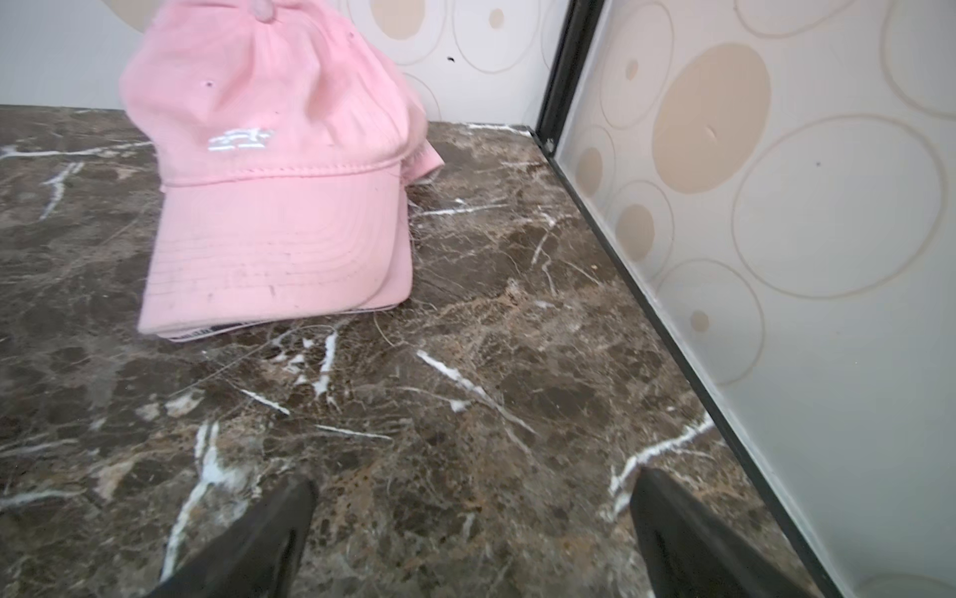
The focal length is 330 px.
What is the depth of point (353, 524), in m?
0.154
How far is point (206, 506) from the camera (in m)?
0.151
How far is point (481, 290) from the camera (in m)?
0.254
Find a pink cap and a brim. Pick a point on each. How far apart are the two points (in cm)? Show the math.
Pink cap: at (280, 117), depth ≈ 19.2 cm
Brim: at (280, 247), depth ≈ 16.8 cm
Offset across the image ≈ 7.5 cm
Depth offset = 19.2 - 16.8 = 2.4 cm
Distance = √(offset across the image² + depth offset²) = √(7.5² + 2.4²) = 7.9 cm
